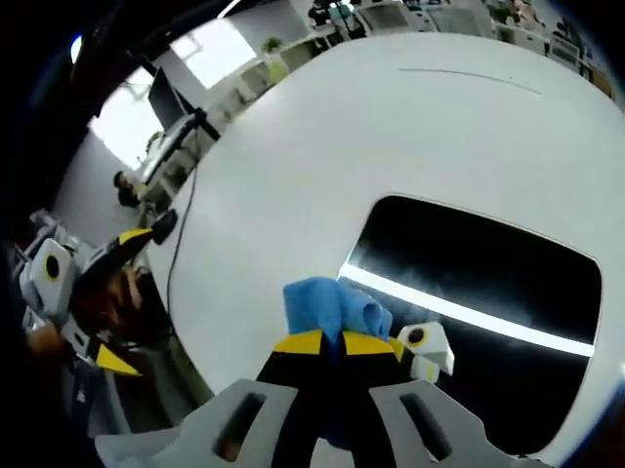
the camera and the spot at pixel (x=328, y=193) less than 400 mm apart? Yep
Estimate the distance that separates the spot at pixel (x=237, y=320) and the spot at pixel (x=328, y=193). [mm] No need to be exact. I get 153 mm.
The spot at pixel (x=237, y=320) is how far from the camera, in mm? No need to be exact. Maybe 176 mm.
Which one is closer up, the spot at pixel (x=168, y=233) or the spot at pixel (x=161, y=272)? the spot at pixel (x=161, y=272)
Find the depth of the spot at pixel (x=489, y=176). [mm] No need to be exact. Roughly 133 mm.
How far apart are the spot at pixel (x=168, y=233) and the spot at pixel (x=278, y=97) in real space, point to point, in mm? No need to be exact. The distance is about 444 mm.
